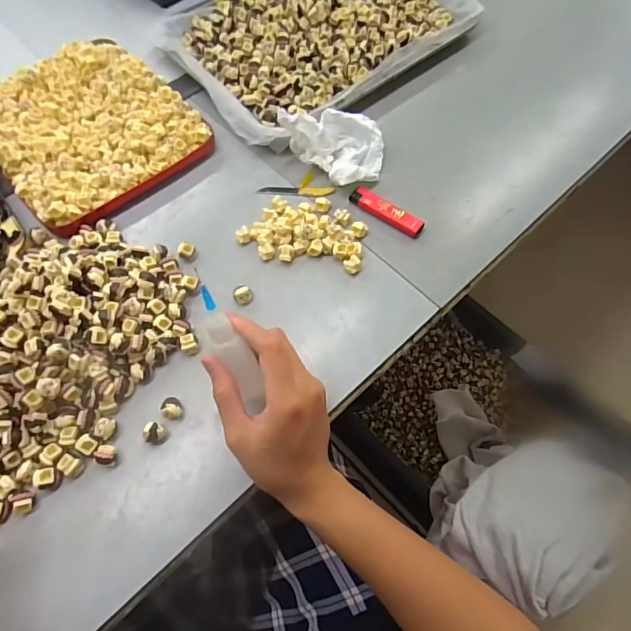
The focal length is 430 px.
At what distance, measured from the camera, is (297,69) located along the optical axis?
19.72 inches

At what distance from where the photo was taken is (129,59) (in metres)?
0.513

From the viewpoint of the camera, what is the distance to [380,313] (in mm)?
394

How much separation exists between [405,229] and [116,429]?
1.023 feet

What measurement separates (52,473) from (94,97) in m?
0.415

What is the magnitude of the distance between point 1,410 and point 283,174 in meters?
0.334

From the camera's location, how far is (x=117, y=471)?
1.090ft

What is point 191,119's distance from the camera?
1.547ft

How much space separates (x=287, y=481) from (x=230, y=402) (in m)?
0.067

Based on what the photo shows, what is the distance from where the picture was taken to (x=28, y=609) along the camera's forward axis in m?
0.295

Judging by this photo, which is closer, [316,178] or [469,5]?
[316,178]

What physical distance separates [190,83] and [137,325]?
33.3cm

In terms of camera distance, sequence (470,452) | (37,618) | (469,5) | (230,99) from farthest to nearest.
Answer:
(470,452) > (469,5) > (230,99) > (37,618)

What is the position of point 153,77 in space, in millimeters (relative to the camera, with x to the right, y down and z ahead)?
(-187, -273, 499)

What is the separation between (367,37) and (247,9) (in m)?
0.156

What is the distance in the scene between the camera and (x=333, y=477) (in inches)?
12.95

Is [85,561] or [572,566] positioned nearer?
[85,561]

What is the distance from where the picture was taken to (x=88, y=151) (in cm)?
46.6

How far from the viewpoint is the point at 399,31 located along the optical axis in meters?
0.531

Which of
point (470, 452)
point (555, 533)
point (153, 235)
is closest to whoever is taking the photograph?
point (153, 235)

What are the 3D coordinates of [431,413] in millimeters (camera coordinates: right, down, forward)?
(255, 215, 951)

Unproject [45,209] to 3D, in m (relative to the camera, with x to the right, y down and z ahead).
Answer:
(-0.258, -0.101, 0.414)

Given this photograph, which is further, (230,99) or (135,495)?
(230,99)
